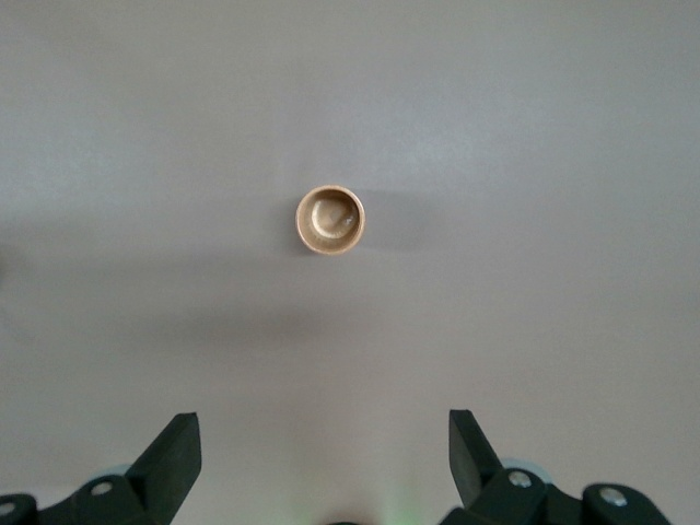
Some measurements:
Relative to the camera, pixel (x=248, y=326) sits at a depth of 64.7 centimetres.
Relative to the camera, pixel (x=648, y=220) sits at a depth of 61.3 centimetres.
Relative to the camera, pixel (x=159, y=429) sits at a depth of 67.7 centimetres.
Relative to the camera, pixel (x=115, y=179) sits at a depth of 61.1 centimetres.
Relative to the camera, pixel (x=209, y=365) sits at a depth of 65.8 centimetres.
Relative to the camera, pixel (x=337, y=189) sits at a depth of 52.6 centimetres.
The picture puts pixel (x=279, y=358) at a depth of 65.5 centimetres.
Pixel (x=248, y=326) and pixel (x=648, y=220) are 61.2 centimetres apart.
